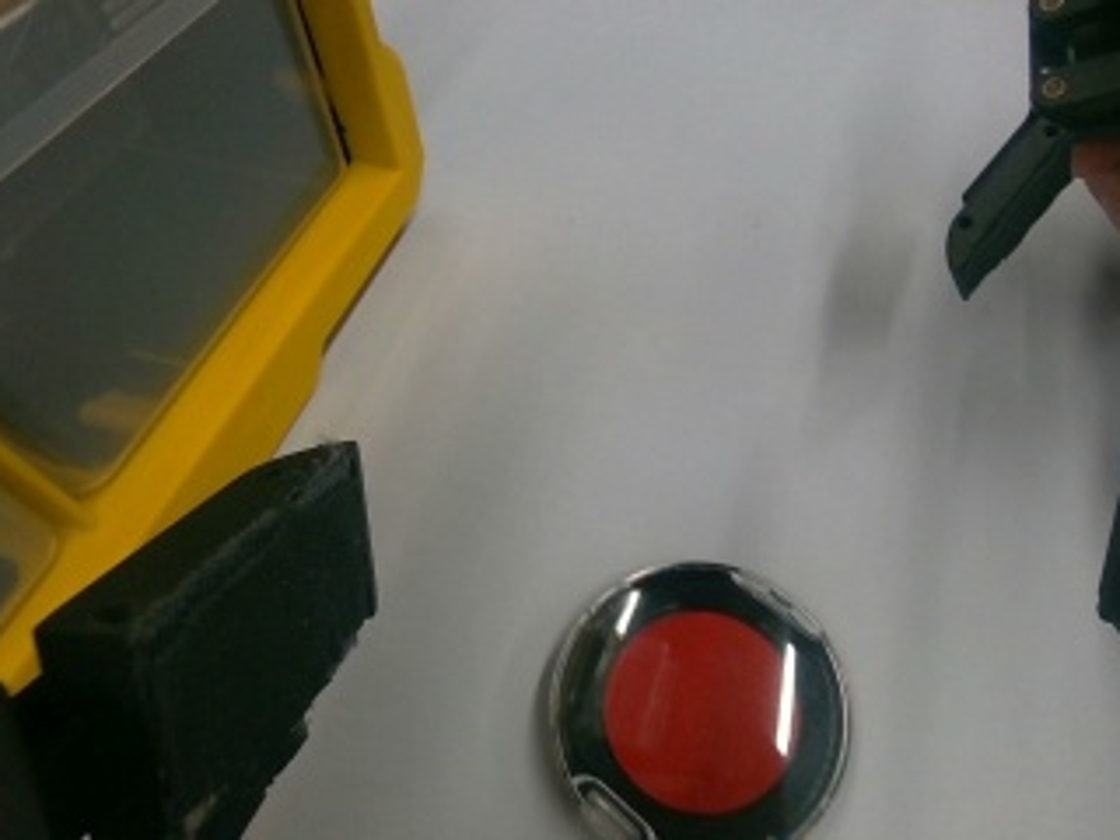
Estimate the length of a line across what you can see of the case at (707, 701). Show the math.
Real size: about 6.3 cm
Edges: (547, 701), (848, 701)
Size in pixels = 848 - 547 = 301 px
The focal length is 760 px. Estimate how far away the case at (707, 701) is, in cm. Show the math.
Distance = focal length * real size / size in pixels = 760 * 6.3 / 301 = 15.9 cm
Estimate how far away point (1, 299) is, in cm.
12.4
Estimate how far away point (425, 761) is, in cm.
15.7
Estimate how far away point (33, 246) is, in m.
0.128
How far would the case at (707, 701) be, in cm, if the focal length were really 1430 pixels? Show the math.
Distance = focal length * real size / size in pixels = 1430 * 6.3 / 301 = 29.9 cm
